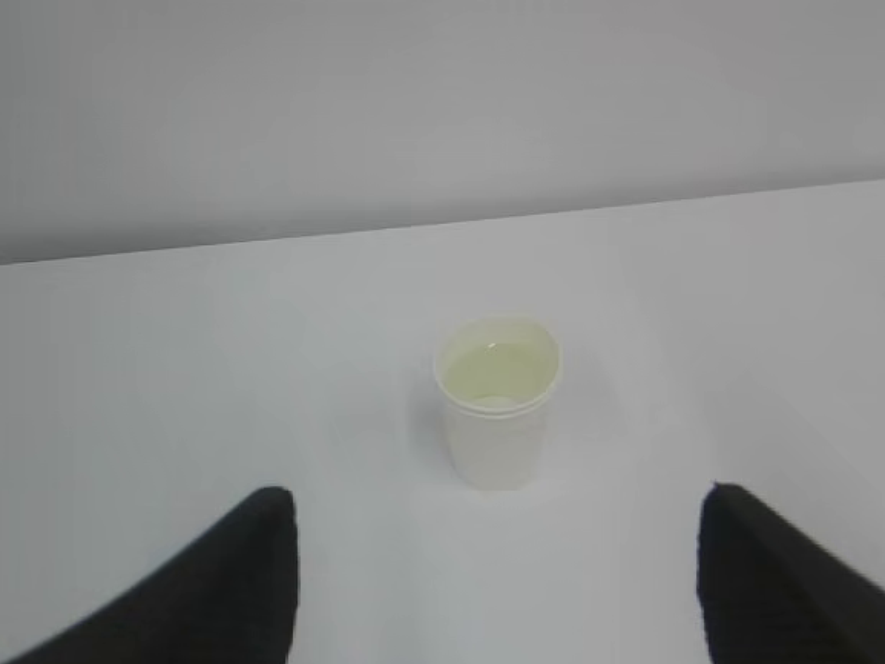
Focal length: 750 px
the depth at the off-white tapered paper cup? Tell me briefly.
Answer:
Looks like 17.3 inches.
